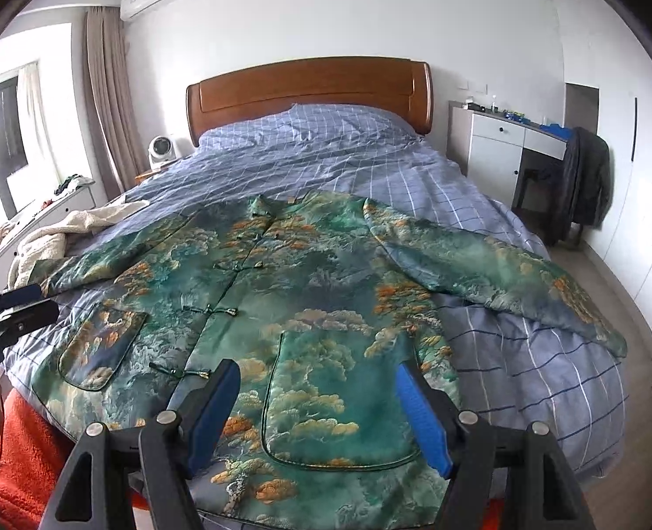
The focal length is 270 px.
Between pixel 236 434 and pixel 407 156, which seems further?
pixel 407 156

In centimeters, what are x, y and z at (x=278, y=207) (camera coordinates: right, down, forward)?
(-10.1, -12.6, 56.6)

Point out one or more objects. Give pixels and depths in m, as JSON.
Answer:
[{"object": "sleeve", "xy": [519, 275], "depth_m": 0.312}]

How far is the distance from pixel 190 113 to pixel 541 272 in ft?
7.491

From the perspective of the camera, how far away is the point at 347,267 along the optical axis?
368 mm

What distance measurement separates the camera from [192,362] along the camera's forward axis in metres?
0.244

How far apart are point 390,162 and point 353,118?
67.7 centimetres

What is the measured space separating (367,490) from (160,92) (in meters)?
2.693

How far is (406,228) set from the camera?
44.3 centimetres

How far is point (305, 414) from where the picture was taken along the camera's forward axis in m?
0.192

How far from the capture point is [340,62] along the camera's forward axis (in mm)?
1460

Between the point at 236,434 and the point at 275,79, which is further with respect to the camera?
the point at 275,79

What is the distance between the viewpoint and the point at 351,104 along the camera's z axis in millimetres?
1518

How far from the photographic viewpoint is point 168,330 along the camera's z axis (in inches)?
10.92

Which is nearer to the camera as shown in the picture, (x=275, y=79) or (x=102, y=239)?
(x=102, y=239)

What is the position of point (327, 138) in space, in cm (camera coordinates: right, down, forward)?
(1.2, -69.4, 135.6)

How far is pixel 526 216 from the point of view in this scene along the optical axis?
1751 mm

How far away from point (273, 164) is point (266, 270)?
0.726 metres
